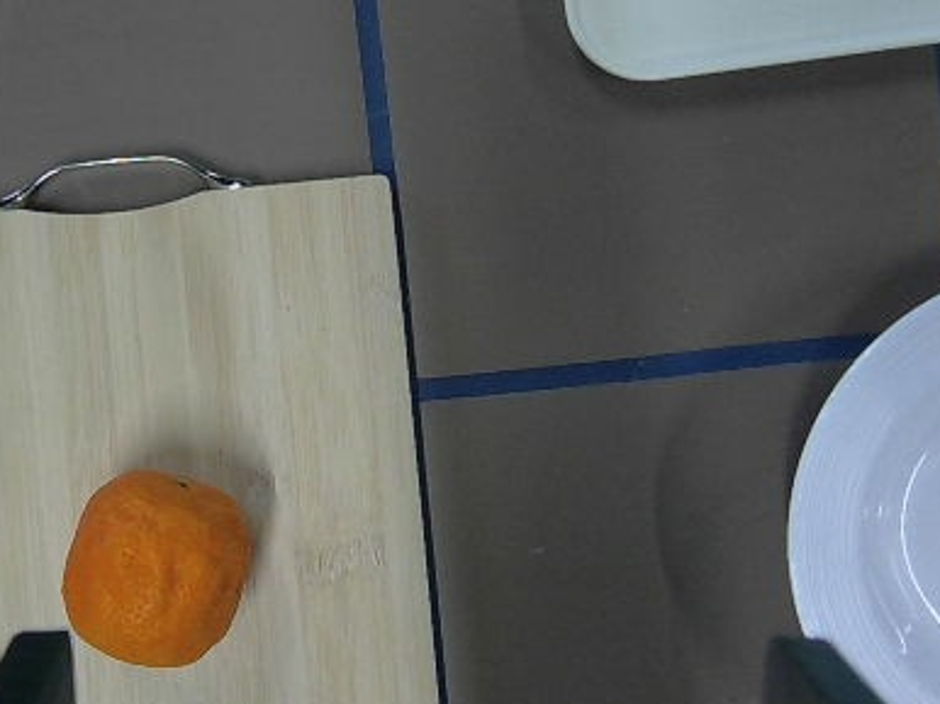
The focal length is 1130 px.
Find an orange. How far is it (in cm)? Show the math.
Position in the image: (154, 571)
Endpoints: (126, 664), (187, 481)
Size in pixels = √((187 - 126)² + (664 - 481)²) = 193 px
Physical size ≈ 7.3 cm
Distance from the camera = focal length · physical size / size in pixels = 1130 · 7.3 / 193 = 42.7 cm
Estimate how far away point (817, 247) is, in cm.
47.8
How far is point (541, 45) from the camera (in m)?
0.483
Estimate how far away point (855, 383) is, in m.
0.445
